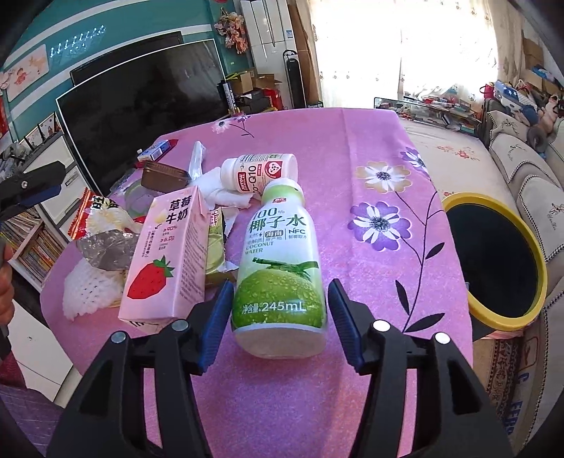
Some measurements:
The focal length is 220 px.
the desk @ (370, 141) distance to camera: 31.0 cm
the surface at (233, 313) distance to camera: 10.4 cm
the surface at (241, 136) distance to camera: 42.0 cm
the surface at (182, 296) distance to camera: 11.3 cm
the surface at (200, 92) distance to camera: 154.1 cm
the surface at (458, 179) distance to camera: 99.6 cm
